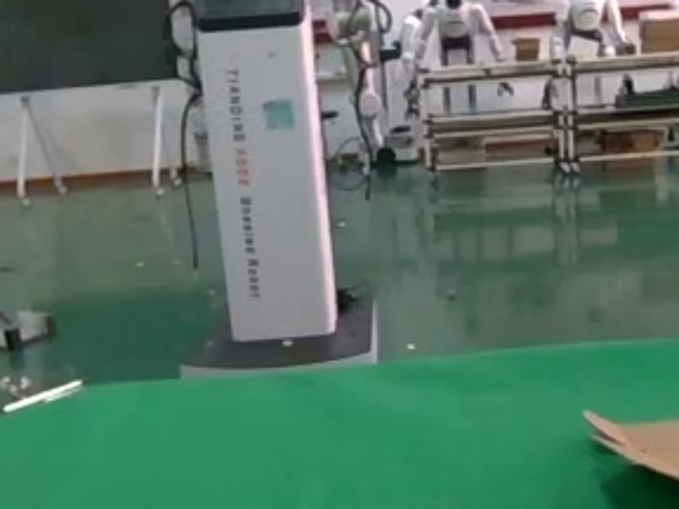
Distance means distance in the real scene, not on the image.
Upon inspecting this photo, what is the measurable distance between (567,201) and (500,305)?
1.702m

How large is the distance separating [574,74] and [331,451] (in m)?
5.423

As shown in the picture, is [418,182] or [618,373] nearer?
[618,373]

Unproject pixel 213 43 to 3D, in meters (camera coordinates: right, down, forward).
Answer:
(-0.343, -0.575, 2.604)

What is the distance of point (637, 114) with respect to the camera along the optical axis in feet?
19.063

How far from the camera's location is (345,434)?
72.1cm

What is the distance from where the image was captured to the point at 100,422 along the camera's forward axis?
781 mm

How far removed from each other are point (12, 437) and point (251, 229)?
1.985m

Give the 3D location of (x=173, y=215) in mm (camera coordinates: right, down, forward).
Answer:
(-1029, -234, 5864)

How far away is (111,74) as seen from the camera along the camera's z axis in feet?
21.961

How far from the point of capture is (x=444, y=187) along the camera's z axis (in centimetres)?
554.2

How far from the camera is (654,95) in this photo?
5829mm

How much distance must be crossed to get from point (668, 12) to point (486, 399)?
20.313ft

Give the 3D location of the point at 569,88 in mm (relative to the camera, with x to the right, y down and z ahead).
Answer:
(1446, -1036, 5818)

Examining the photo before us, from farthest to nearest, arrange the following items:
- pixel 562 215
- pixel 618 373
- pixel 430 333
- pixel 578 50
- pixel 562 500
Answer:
pixel 578 50, pixel 562 215, pixel 430 333, pixel 618 373, pixel 562 500

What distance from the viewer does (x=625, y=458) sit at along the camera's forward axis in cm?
61.7

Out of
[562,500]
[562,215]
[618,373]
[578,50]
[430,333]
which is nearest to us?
[562,500]

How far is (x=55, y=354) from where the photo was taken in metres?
3.675

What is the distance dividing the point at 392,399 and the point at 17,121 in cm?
679.6

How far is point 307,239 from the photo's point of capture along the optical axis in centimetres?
274.3

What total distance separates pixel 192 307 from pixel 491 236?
4.825 feet

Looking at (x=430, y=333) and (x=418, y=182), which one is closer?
(x=430, y=333)

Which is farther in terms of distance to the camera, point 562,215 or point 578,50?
point 578,50
